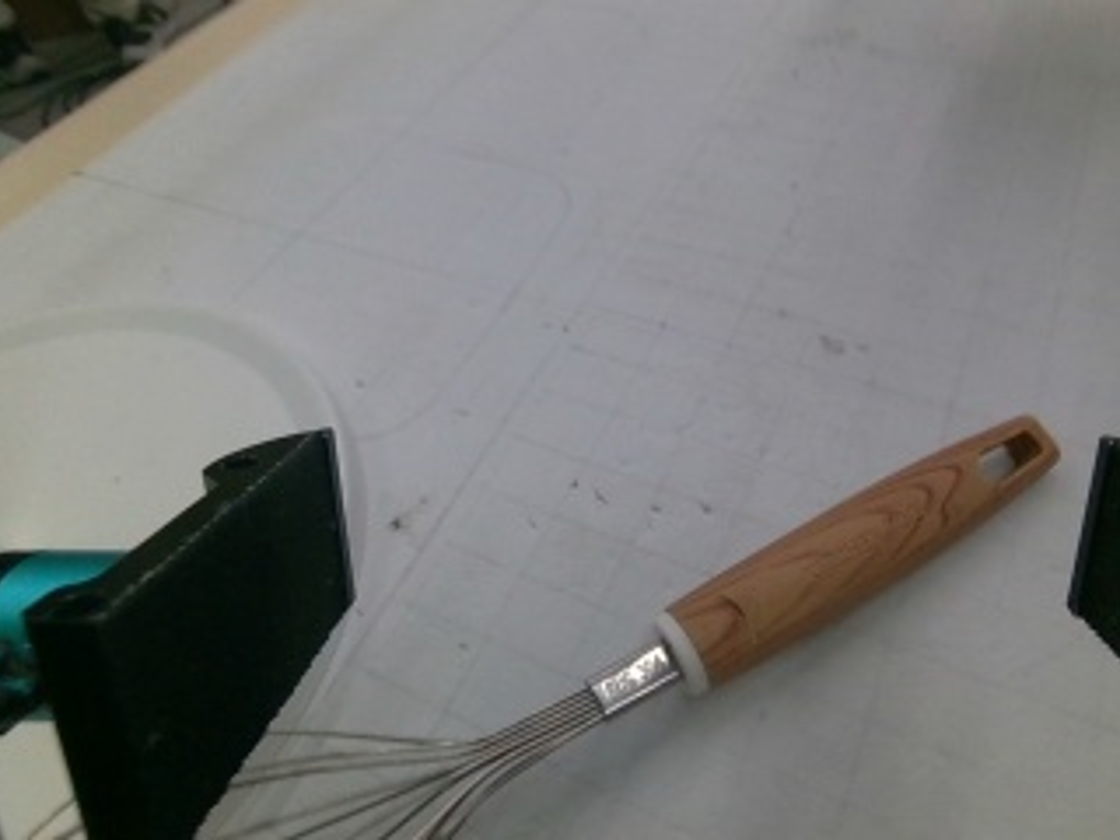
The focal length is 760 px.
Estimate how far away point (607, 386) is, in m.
0.245
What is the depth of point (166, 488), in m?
0.220
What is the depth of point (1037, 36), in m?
0.357
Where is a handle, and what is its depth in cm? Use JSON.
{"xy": [876, 533], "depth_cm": 18.8}
